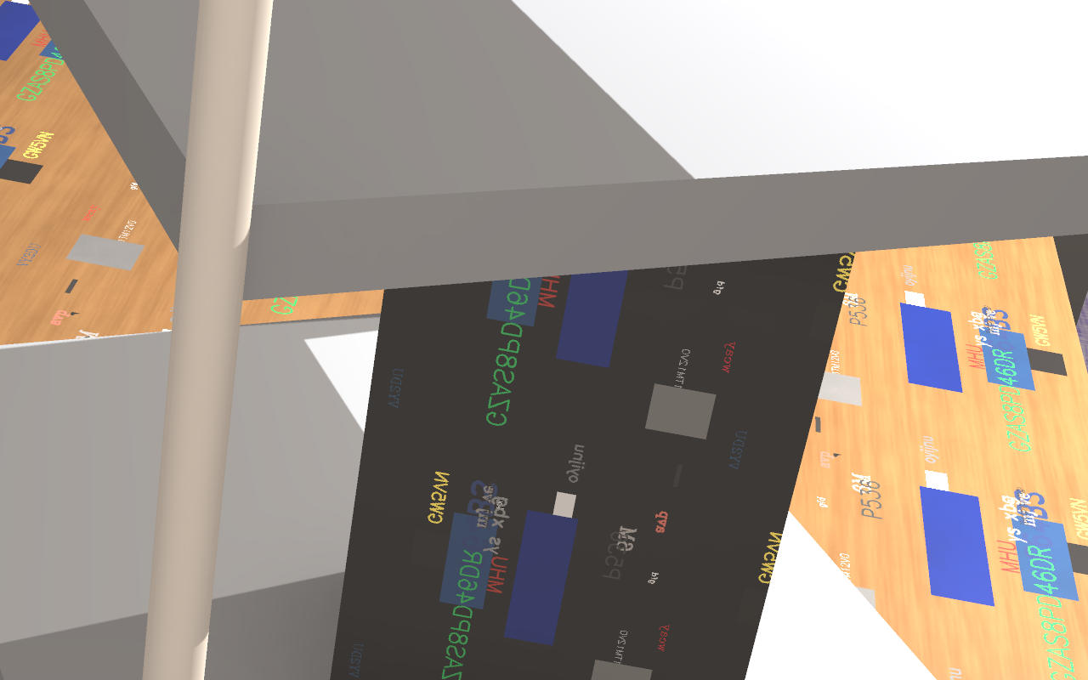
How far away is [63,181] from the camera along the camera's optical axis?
1169 mm

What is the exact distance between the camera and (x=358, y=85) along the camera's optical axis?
37.7 centimetres

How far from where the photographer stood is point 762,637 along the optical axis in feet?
1.872

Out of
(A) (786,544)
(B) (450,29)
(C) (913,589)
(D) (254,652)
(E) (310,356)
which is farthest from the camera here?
(C) (913,589)

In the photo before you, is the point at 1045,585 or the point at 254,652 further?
the point at 1045,585

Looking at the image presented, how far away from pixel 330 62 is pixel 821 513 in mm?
654

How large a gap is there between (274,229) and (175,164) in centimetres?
2.4

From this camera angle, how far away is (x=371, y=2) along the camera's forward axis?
412mm

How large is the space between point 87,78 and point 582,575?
164 millimetres

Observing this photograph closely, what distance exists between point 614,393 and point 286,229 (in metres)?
0.139

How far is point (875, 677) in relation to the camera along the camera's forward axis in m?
0.564

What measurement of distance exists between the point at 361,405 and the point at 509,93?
10.46 inches

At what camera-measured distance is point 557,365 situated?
0.459 meters

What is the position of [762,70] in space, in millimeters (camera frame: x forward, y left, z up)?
(413, -42, 51)

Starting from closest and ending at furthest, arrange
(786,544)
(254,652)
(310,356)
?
(254,652) < (786,544) < (310,356)

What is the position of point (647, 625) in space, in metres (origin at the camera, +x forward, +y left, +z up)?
(0.489, -0.023, -0.064)

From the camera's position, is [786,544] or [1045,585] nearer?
[786,544]

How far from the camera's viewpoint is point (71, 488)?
58.0 cm

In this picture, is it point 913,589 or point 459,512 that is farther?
point 913,589

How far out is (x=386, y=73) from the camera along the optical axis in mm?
384

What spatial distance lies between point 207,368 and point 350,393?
30.5 centimetres

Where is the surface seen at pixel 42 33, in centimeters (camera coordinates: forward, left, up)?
(133.3, 30.9, 18.9)

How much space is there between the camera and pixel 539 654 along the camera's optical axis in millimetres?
496
